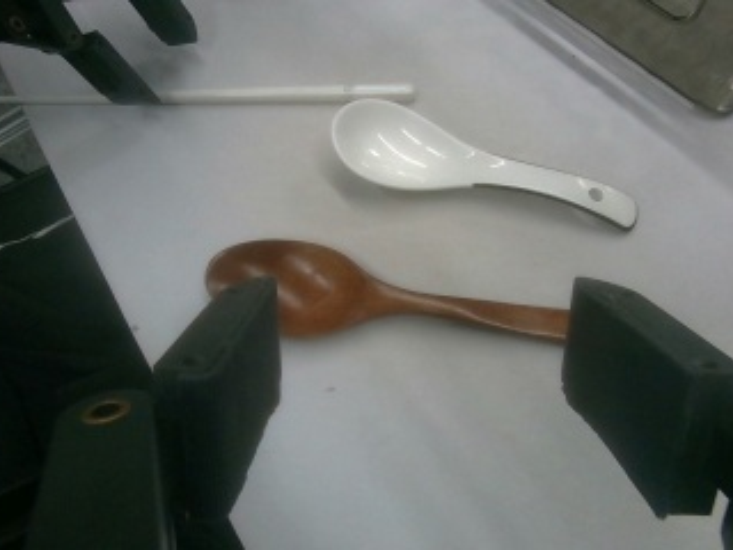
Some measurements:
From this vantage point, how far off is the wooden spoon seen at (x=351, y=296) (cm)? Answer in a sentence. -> The wooden spoon seen at (x=351, y=296) is at a depth of 19.5 centimetres.
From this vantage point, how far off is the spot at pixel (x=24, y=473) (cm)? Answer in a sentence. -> The spot at pixel (x=24, y=473) is at a depth of 22.6 centimetres.
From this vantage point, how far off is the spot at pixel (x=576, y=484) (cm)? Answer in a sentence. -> The spot at pixel (x=576, y=484) is at a depth of 17.1 centimetres.
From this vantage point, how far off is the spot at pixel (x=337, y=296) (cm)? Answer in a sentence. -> The spot at pixel (x=337, y=296) is at a depth of 19.4 centimetres.
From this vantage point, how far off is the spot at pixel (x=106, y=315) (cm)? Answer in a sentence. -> The spot at pixel (x=106, y=315) is at a depth of 26.7 centimetres.
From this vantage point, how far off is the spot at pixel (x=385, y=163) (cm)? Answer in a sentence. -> The spot at pixel (x=385, y=163) is at a depth of 21.8 centimetres.
